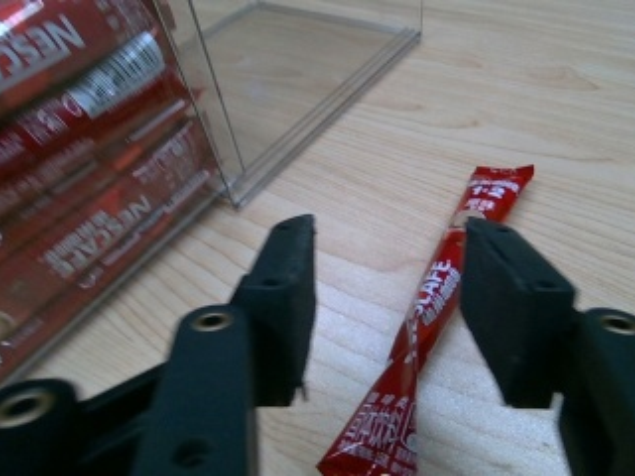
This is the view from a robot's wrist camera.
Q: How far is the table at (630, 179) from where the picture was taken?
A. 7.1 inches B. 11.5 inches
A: A
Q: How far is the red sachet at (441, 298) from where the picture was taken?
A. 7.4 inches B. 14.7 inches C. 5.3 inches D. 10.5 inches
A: C
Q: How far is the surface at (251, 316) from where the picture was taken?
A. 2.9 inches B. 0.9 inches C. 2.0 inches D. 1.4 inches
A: A
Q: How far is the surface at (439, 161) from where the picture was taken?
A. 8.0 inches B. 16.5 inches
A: A
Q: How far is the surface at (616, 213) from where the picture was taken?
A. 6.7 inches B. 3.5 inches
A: A
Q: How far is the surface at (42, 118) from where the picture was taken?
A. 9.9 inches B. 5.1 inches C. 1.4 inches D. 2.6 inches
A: B
